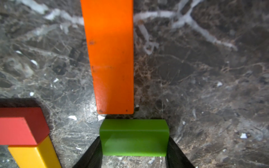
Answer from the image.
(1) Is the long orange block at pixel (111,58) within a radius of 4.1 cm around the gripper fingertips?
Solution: Nope
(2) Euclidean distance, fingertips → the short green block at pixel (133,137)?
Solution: approx 16 mm
